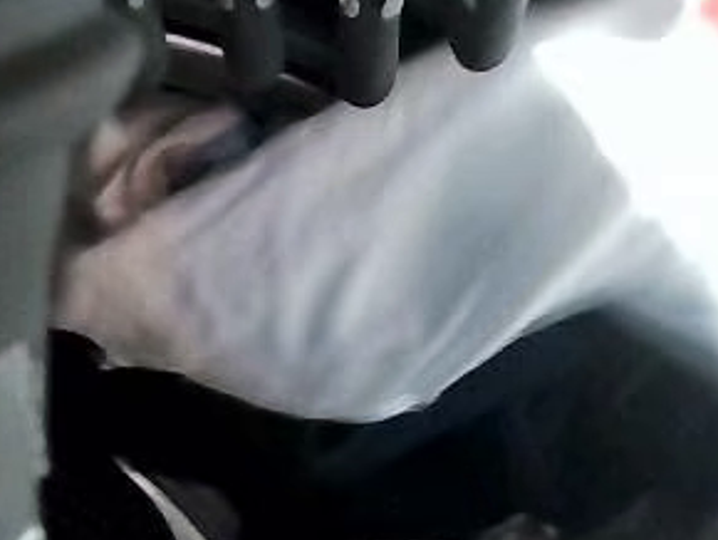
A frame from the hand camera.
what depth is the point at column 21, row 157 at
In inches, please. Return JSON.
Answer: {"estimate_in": 2.3}
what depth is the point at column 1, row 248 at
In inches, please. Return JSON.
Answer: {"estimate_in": 2.5}
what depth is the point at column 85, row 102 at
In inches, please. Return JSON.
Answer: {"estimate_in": 2.4}
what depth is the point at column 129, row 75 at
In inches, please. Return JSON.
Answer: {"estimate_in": 2.5}
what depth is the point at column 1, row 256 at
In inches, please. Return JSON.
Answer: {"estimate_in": 2.5}
